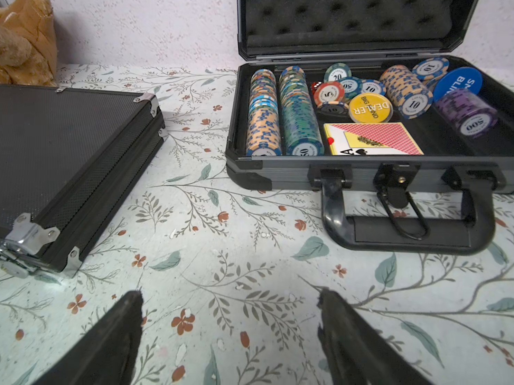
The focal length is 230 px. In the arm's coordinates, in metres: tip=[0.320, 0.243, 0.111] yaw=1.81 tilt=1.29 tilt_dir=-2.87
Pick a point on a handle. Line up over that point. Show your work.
Handle: pixel (461, 237)
Spot straight below the gripper: (248, 361)
Offset right in the image ≈ 0.178 m
Offset up in the image ≈ 0.071 m
Image right, in the arm's axes = (cos(yaw), sin(yaw)) = (cos(1.81), sin(1.81)) = (-0.237, 0.972)
Image up, in the arm's axes = (-sin(yaw), cos(yaw)) = (-0.972, -0.237)
Move = offset right × image right + offset up × image up = 0.178 × (-0.237, 0.972) + 0.071 × (-0.972, -0.237) = (-0.111, 0.156) m
Target = tip + move = (0.320, 0.243) + (-0.111, 0.156) = (0.209, 0.399) m
Length of the move = √((-0.111)² + 0.156²) = 0.191 m
Already lined up (within 0.02 m)? 0.191 ≥ 0.02, so no
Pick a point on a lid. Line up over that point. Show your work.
Lid: pixel (323, 12)
Spot straight below the gripper: (248, 361)
Offset right in the image ≈ 0.137 m
Offset up in the image ≈ 0.373 m
Image right, in the arm's axes = (cos(yaw), sin(yaw)) = (cos(1.81), sin(1.81)) = (-0.237, 0.972)
Image up, in the arm's axes = (-sin(yaw), cos(yaw)) = (-0.972, -0.237)
Move = offset right × image right + offset up × image up = 0.137 × (-0.237, 0.972) + 0.373 × (-0.972, -0.237) = (-0.395, 0.045) m
Target = tip + move = (0.320, 0.243) + (-0.395, 0.045) = (-0.075, 0.288) m
Length of the move = √((-0.395)² + 0.045²) = 0.398 m
Already lined up (within 0.02 m)? 0.398 ≥ 0.02, so no
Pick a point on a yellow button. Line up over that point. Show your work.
Yellow button: pixel (371, 109)
Spot straight below the gripper: (248, 361)
Offset right in the image ≈ 0.171 m
Offset up in the image ≈ 0.236 m
Image right, in the arm's axes = (cos(yaw), sin(yaw)) = (cos(1.81), sin(1.81)) = (-0.237, 0.972)
Image up, in the arm's axes = (-sin(yaw), cos(yaw)) = (-0.972, -0.237)
Move = offset right × image right + offset up × image up = 0.171 × (-0.237, 0.972) + 0.236 × (-0.972, -0.237) = (-0.270, 0.110) m
Target = tip + move = (0.320, 0.243) + (-0.270, 0.110) = (0.050, 0.353) m
Length of the move = √((-0.270)² + 0.110²) = 0.292 m
Already lined up (within 0.02 m)? 0.292 ≥ 0.02, so no
